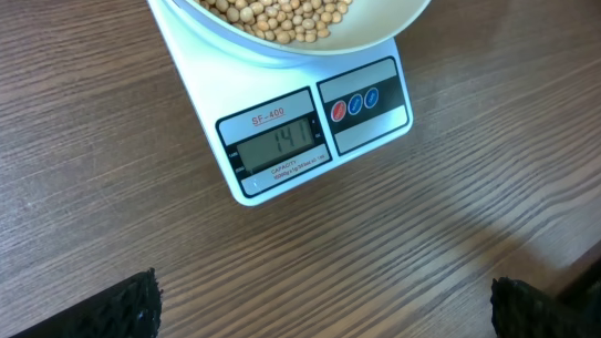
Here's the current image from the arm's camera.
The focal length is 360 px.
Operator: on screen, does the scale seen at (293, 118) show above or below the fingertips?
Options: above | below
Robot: above
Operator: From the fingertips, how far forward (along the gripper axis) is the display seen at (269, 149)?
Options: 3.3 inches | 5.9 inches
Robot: 5.9 inches
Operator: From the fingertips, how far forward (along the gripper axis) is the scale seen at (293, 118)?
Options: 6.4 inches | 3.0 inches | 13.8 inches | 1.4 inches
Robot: 6.4 inches
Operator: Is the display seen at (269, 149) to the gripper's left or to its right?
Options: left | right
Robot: left
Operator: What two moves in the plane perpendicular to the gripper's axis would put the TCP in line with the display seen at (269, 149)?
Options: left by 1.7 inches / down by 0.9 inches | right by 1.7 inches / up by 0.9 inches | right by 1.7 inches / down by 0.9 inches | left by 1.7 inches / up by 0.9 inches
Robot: left by 1.7 inches / down by 0.9 inches
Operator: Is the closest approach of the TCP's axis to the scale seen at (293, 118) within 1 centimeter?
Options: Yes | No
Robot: No
